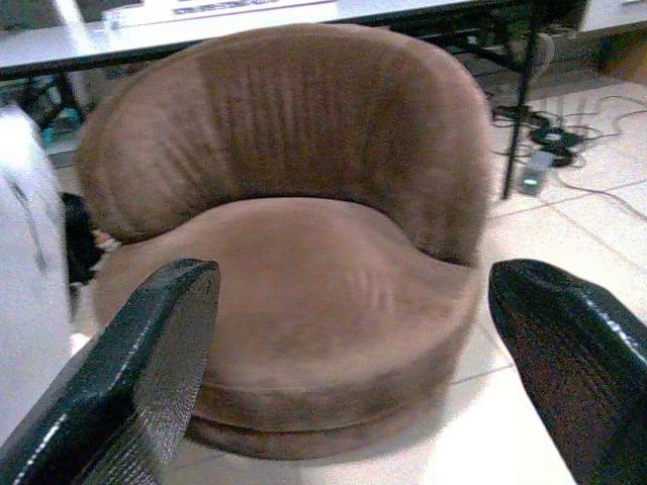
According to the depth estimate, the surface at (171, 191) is 0.920 m from the camera.
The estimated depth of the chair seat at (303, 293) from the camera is 0.696 m.
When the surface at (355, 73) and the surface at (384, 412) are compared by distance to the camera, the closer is the surface at (384, 412).
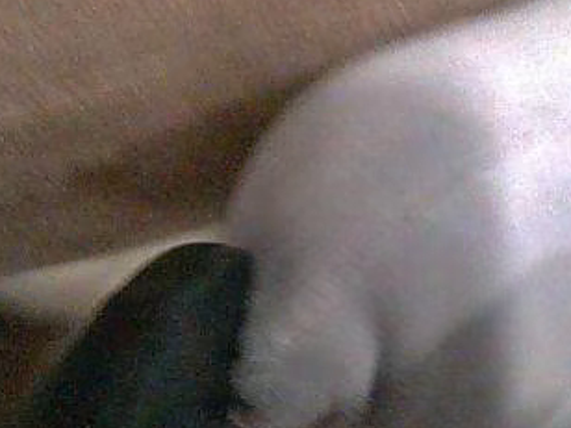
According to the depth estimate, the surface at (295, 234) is 0.106 m from the camera.
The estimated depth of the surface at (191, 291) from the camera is 0.086 m.
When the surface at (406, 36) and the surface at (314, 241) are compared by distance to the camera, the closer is the surface at (314, 241).
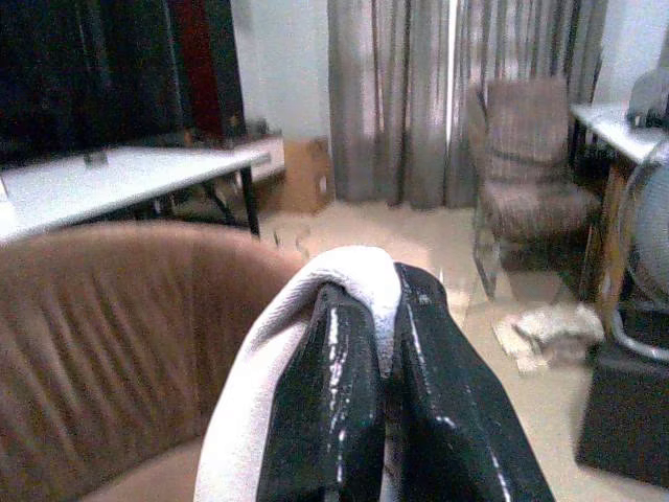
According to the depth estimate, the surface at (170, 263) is 0.699 m from the camera.
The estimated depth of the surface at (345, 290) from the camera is 0.083 m.
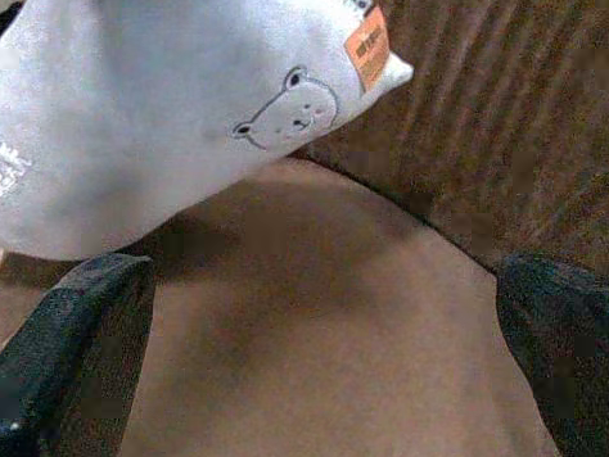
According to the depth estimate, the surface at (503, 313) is 0.104 m from the camera.
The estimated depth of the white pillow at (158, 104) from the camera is 0.353 m.
